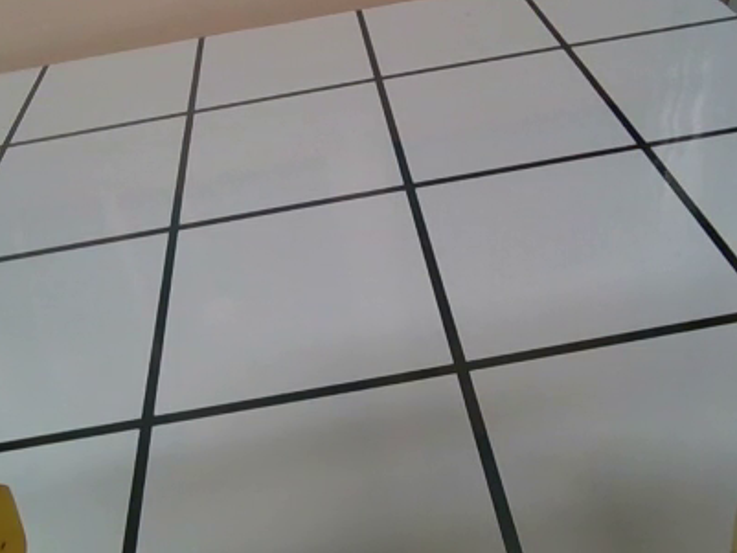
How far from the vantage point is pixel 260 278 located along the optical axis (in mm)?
271

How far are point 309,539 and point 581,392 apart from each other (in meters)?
0.088

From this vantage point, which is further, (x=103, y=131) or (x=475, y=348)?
(x=103, y=131)

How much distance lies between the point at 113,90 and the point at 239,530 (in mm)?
296

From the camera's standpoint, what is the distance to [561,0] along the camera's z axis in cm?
42.0

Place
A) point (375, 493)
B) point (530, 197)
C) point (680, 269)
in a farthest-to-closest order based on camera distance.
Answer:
point (530, 197) → point (680, 269) → point (375, 493)

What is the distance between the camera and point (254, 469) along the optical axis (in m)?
0.209

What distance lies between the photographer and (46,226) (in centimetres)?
31.4

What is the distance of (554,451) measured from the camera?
20.1cm

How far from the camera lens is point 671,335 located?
0.226 m

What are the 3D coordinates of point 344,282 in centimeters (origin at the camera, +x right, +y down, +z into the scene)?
(-0.9, 0.2, 26.3)

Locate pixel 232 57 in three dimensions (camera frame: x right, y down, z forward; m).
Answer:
(-0.080, -0.128, 0.419)

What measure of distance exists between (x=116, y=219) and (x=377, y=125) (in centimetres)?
12.6

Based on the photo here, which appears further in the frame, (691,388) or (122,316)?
(122,316)

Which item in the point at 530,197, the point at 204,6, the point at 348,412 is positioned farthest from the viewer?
the point at 204,6

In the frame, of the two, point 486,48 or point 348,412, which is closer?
point 348,412

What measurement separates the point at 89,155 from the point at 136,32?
0.139 m

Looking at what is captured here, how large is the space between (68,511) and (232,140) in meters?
0.196

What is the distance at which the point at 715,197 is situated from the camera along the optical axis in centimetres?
27.2

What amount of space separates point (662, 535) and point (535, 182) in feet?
0.498

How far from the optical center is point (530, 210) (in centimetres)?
28.0

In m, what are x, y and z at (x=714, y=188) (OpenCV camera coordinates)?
(0.132, -0.034, 0.277)

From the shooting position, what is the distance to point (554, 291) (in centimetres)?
24.7
